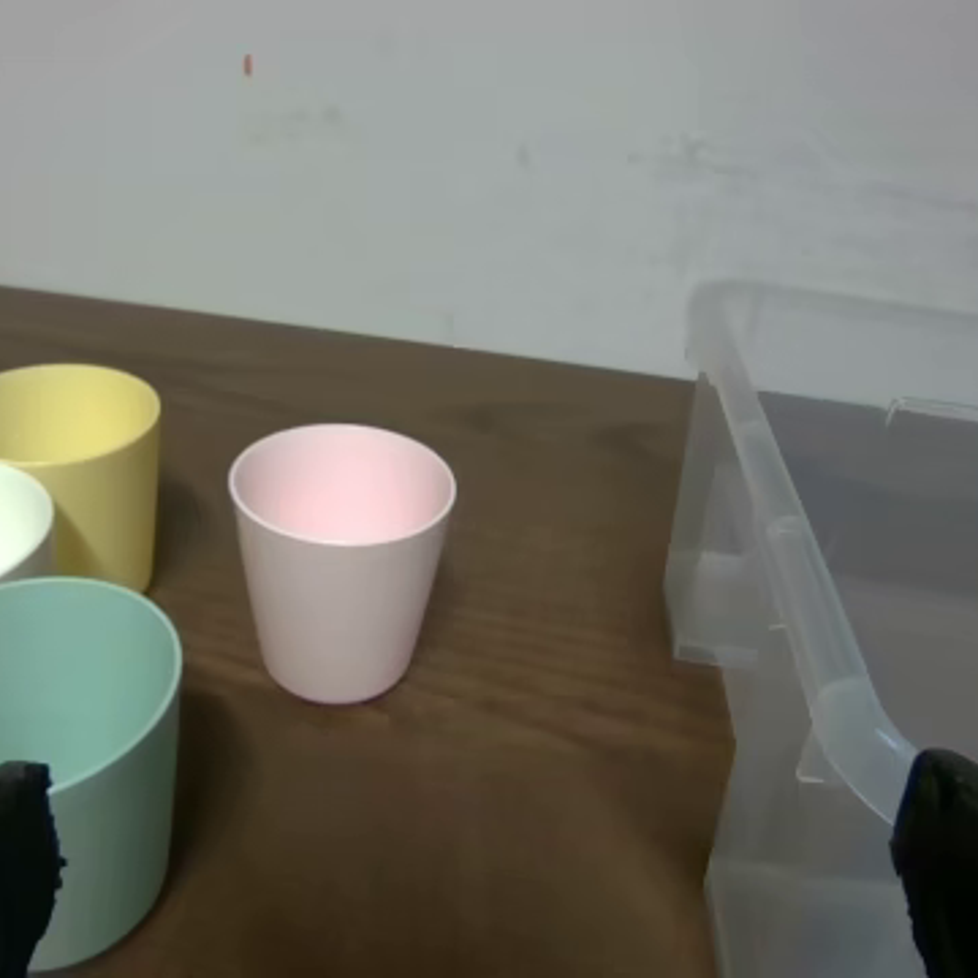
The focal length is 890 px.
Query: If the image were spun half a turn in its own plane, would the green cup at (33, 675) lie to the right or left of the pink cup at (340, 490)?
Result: Right.
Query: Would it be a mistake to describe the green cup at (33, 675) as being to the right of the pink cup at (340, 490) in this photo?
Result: Yes.
